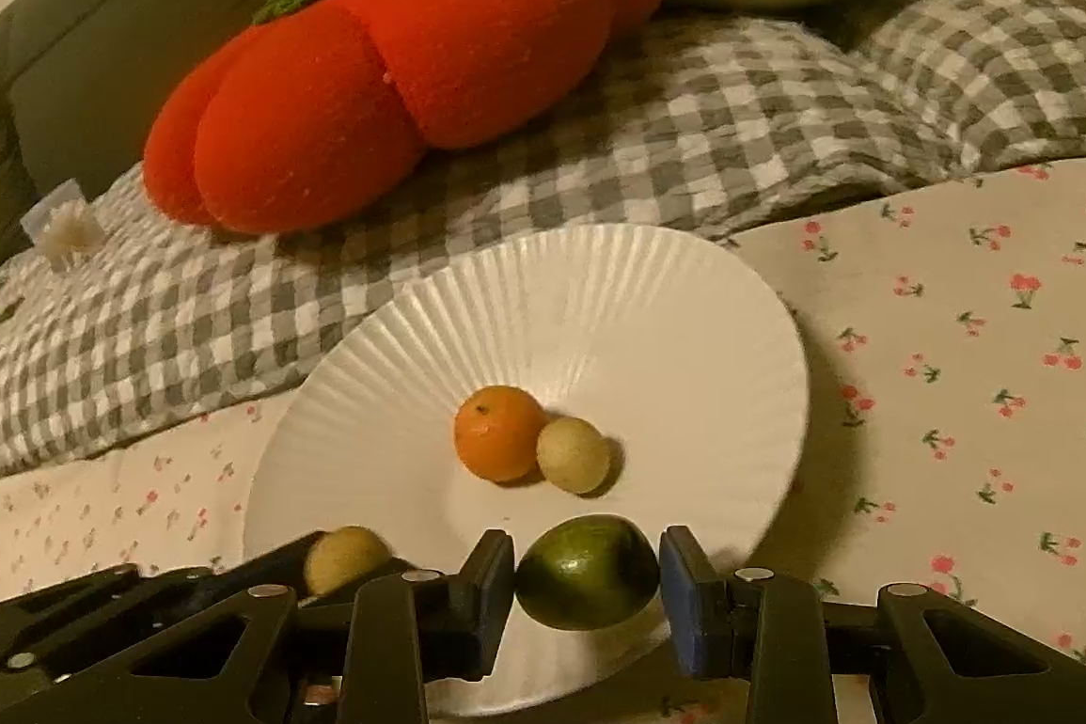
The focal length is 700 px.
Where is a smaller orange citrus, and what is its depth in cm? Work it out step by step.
Location: (495, 429)
Edge pixels: (486, 478), (508, 386)
Apparent span = √((508 − 486)² + (478 − 386)²) = 95 px
Real span ≈ 3.5 cm
Depth = focal length × real span ÷ apparent span = 700 × 3.5 ÷ 95 = 25.8 cm
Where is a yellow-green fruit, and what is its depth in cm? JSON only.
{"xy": [350, 551], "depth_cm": 18.8}
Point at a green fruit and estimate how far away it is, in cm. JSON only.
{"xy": [590, 573], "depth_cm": 13.0}
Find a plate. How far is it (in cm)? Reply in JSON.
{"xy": [653, 335], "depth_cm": 26.8}
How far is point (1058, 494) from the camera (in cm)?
18.4
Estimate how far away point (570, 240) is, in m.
0.301
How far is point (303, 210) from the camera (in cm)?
32.9
